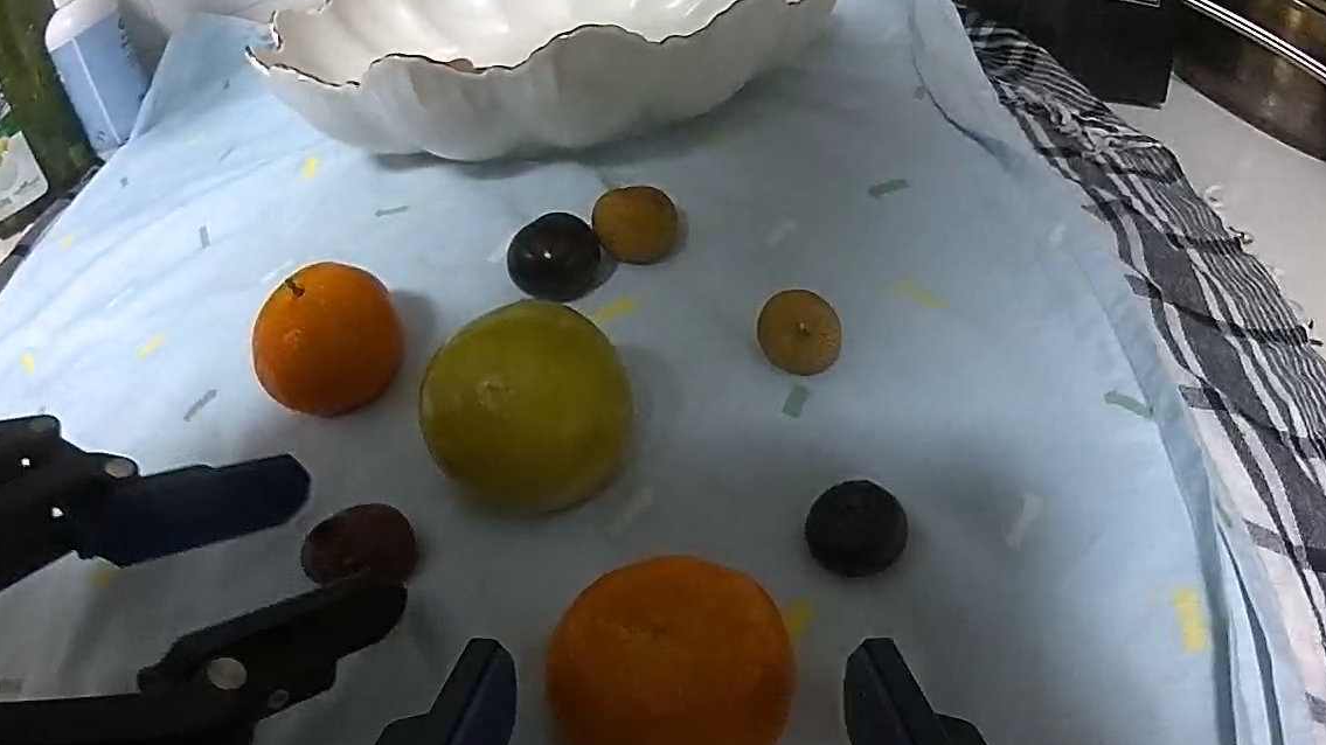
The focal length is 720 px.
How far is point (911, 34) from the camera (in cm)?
32.5
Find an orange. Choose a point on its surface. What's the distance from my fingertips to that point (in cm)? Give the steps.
Where the fingertips would meet: at (686, 656), depth ≈ 12.9 cm
Orange: at (670, 674), depth ≈ 11.0 cm
Ahead = object depth − fingertip depth = 11.0 − 12.9 = -1.9 cm
Right of the fingertips ≈ -0.3 cm
Down from the fingertips ≈ -0.3 cm
Total distance = √(ahead² + right² + down²) = √((-1.9)² + (-0.3)² + (-0.3)²) = 1.9 cm
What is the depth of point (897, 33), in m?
0.328
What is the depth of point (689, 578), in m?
0.121
